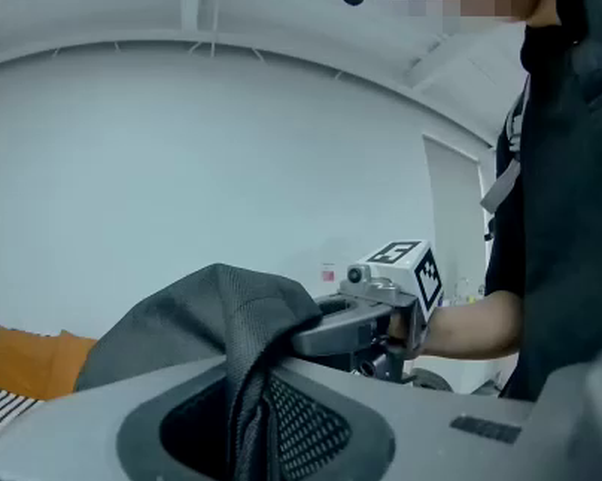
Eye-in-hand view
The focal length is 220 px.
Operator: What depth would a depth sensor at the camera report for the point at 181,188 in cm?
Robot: 113.4 centimetres
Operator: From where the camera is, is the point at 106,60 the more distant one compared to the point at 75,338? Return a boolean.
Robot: true
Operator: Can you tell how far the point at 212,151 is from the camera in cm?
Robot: 122.0 centimetres
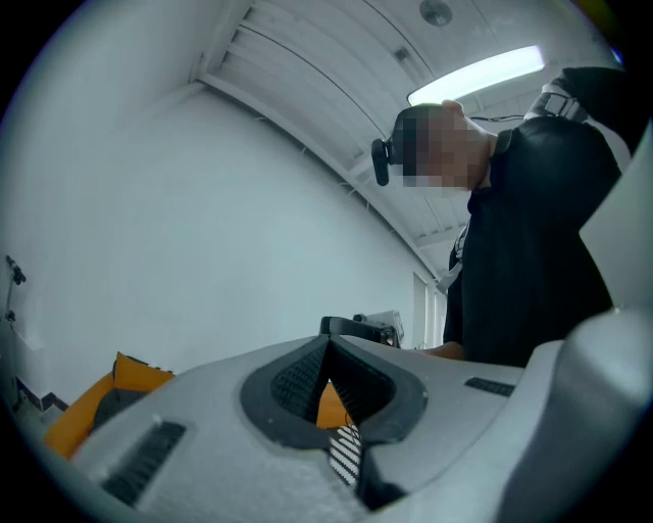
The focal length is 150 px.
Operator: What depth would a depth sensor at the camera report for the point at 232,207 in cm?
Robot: 89.8 centimetres
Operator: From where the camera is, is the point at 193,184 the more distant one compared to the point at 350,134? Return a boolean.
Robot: false
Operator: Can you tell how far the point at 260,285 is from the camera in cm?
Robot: 93.9 centimetres
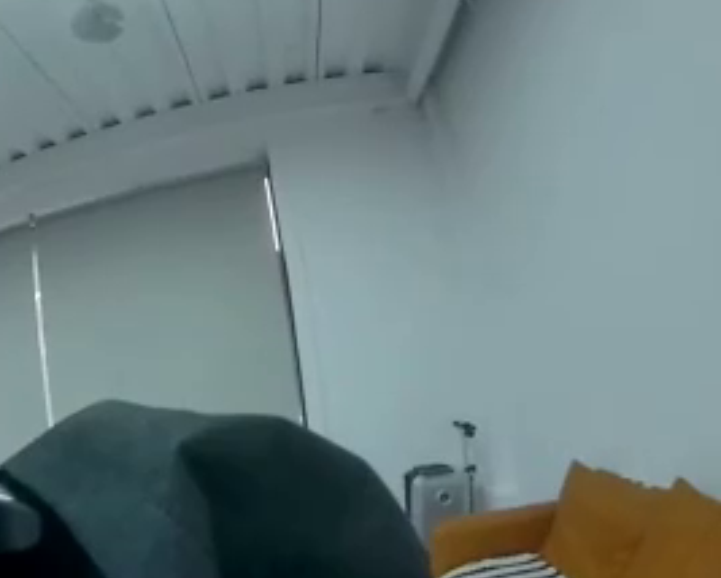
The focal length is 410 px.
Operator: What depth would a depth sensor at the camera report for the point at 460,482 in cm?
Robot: 199.8 centimetres
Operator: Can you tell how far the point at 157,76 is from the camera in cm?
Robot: 199.9 centimetres
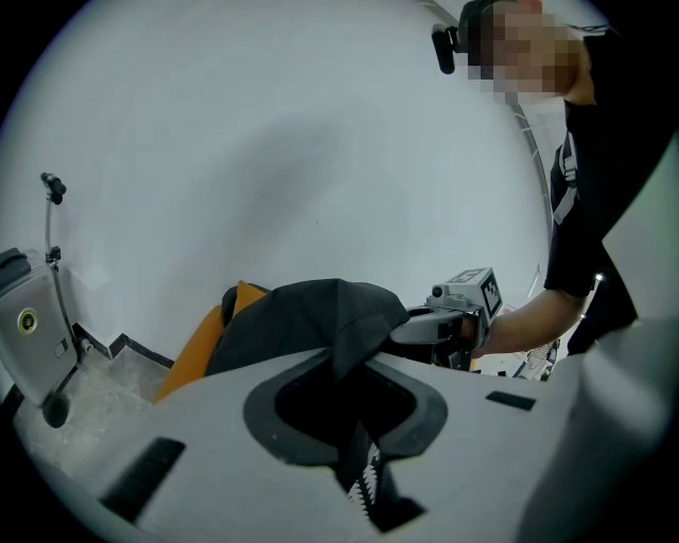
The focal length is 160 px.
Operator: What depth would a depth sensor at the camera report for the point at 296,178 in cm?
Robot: 44.6 centimetres
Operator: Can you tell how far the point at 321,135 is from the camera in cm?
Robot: 42.4 centimetres
